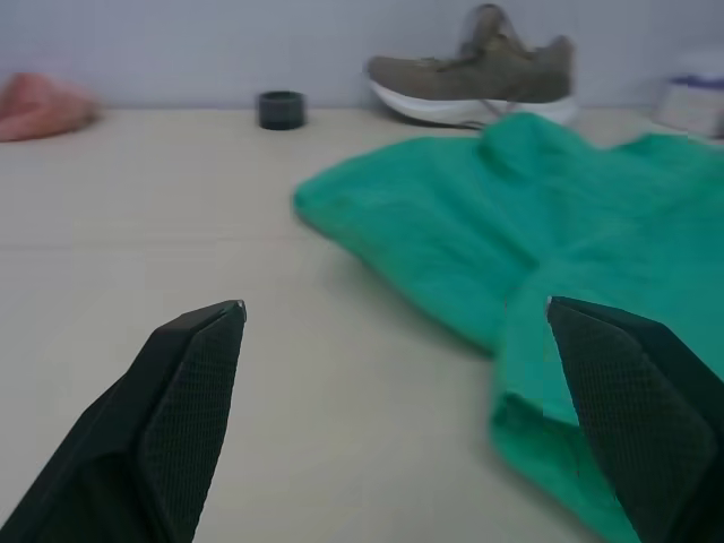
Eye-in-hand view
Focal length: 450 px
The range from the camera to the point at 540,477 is 149 millimeters.
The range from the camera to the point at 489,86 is 517 millimeters.
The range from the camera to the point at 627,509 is 74 millimeters.
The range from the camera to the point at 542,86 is 509 millimeters.
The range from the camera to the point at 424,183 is 305 millimeters.
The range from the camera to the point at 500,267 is 243 millimeters.
